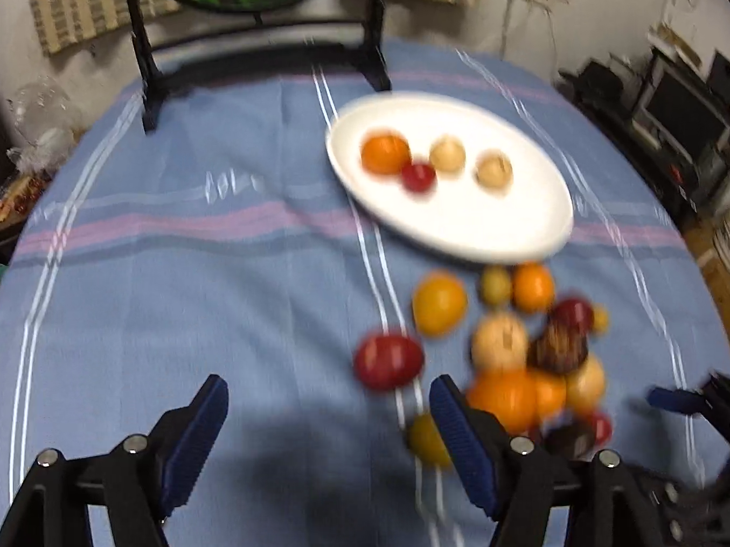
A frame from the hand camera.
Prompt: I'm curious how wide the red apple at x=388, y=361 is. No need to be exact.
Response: roughly 4 cm

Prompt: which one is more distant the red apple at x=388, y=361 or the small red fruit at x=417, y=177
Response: the small red fruit

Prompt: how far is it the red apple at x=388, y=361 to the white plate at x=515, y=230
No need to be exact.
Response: roughly 19 cm

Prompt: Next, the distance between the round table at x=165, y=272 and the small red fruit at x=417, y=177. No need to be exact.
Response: roughly 22 cm

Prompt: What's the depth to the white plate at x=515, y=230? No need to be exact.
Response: roughly 27 cm

